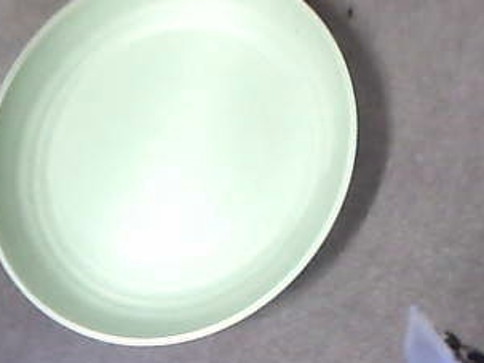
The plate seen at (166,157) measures 0.200m across.
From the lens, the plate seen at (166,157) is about 0.378m away.
